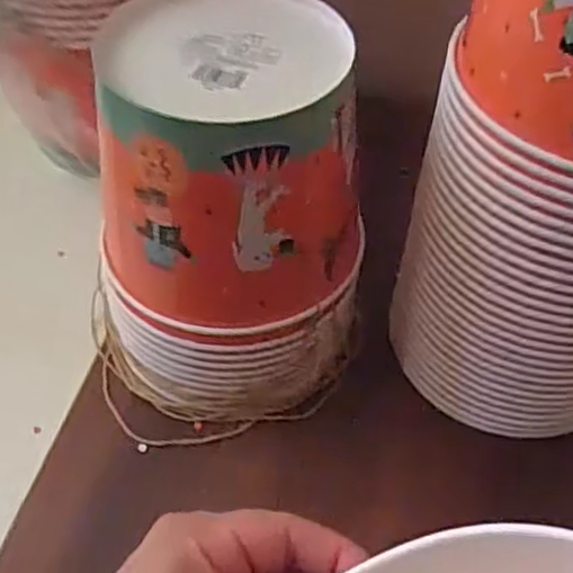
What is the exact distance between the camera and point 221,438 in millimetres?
478

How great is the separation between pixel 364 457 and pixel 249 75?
0.252 meters

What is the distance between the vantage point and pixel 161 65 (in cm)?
38.5

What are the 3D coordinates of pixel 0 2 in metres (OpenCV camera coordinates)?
(-0.197, -0.195, 0.518)

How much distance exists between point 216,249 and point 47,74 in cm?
26.4

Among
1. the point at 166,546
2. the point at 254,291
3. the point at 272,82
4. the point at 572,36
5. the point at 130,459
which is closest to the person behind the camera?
the point at 166,546

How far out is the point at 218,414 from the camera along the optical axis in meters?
0.479

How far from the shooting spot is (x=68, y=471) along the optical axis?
1.492ft

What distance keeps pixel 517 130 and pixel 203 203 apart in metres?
0.150

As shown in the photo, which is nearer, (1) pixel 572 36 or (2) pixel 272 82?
(1) pixel 572 36

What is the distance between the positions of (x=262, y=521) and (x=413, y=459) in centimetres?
24.9

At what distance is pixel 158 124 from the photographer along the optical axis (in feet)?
1.138

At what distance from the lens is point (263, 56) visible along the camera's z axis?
0.393 m

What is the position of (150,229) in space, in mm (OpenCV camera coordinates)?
(-72, -30, 394)

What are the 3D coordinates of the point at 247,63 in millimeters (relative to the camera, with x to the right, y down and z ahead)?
(-20, -115, 387)

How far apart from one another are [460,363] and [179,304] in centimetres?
18.8

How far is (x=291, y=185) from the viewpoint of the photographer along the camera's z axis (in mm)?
373

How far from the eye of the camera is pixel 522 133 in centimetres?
33.9

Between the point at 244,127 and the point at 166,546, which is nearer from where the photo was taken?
the point at 166,546

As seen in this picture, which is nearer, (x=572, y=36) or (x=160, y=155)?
(x=572, y=36)

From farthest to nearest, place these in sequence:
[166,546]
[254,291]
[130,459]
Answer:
[130,459] → [254,291] → [166,546]

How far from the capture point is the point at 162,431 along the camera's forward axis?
18.82 inches

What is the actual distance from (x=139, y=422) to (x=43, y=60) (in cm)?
27.6
